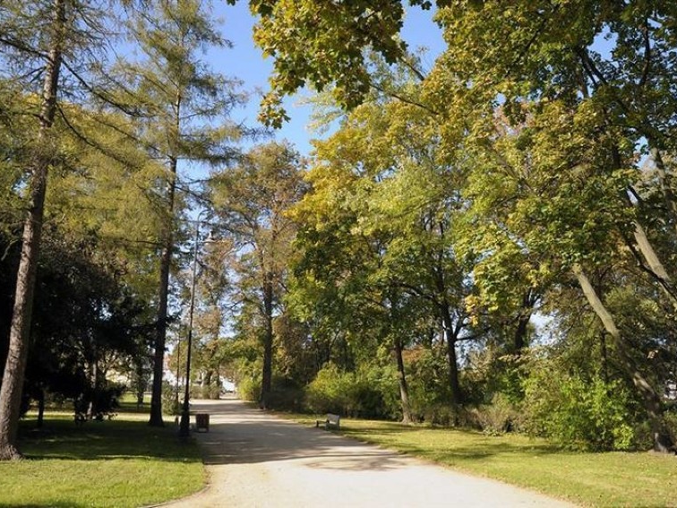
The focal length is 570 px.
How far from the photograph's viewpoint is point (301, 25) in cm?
614

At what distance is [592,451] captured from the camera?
50.2 feet

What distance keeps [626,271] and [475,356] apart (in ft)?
48.7

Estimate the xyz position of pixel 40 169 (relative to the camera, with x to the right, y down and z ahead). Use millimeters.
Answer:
(-5989, -1694, 11399)

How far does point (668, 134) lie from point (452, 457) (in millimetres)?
8486

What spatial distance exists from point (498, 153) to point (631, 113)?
5.10 metres

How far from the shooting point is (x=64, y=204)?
15663 mm

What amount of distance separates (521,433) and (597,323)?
4909 millimetres

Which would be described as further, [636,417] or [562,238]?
[636,417]

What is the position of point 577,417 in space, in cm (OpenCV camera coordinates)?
(642, 441, 1549)

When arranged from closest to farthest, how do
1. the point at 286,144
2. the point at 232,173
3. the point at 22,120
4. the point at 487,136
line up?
1. the point at 22,120
2. the point at 487,136
3. the point at 232,173
4. the point at 286,144

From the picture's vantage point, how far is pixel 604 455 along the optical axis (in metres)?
14.2

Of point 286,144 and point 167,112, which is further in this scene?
point 286,144

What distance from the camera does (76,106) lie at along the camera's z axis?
12.6 m

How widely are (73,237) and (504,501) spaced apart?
14122 mm

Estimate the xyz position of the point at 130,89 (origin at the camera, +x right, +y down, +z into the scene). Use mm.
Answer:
(-4718, -3734, 12872)

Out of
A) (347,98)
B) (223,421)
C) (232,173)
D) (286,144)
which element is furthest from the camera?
(286,144)

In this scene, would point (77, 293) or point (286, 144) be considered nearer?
point (77, 293)

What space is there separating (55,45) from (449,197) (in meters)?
13.7

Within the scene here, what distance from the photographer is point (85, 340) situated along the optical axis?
1744 centimetres

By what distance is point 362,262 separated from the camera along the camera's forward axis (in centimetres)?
2558

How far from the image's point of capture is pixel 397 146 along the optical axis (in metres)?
21.0

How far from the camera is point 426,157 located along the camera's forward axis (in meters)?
20.7
